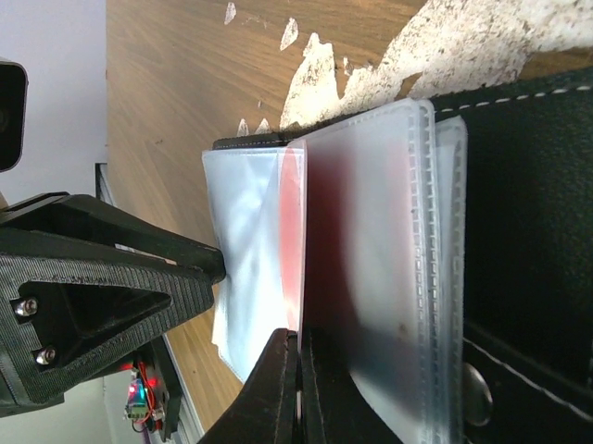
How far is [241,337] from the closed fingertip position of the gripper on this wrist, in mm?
56

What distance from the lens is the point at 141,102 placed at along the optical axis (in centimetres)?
30.1

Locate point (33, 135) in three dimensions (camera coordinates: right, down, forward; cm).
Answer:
(-35.0, -11.7, 47.4)

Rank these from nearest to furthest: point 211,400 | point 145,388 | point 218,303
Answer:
1. point 218,303
2. point 211,400
3. point 145,388

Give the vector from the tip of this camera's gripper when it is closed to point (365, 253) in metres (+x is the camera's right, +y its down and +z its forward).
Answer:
(0.015, -0.026, -0.014)

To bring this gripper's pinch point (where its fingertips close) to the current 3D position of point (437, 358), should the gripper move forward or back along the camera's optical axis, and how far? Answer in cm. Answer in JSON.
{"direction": "back", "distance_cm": 2.8}

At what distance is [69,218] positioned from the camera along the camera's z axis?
0.159 metres

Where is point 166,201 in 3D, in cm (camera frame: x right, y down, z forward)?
(-9.5, -1.6, 26.2)

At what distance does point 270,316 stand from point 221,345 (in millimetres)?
58

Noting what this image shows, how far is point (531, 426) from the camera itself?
0.208 ft

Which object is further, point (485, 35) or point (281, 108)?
point (281, 108)

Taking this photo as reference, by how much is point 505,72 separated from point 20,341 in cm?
16.2

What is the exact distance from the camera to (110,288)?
151 mm

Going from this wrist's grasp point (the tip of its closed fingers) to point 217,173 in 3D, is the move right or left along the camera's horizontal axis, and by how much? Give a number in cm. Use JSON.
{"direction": "left", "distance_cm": 3.3}

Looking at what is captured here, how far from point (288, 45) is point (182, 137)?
11.9 cm

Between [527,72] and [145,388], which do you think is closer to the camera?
[527,72]

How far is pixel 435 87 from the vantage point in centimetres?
7.9

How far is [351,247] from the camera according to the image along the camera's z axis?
0.087 metres

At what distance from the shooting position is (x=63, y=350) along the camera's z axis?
134mm

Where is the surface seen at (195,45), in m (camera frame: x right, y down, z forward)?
(-0.055, -0.095, 0.193)

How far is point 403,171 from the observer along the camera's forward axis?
0.067 metres

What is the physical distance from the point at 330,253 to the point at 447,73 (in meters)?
0.050

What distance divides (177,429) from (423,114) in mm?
320

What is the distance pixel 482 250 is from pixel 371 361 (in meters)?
0.035

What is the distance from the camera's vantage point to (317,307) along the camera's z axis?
0.102m

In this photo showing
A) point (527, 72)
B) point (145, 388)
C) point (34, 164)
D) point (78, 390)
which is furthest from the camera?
point (78, 390)

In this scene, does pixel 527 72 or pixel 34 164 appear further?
pixel 34 164
